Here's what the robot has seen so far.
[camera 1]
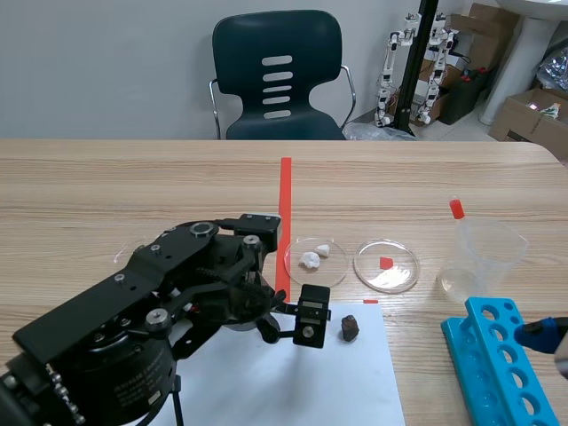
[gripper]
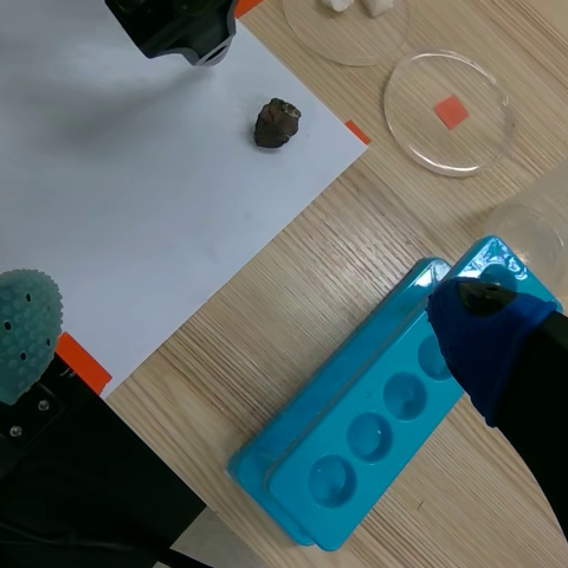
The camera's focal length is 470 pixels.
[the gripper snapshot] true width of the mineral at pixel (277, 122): 1 inch
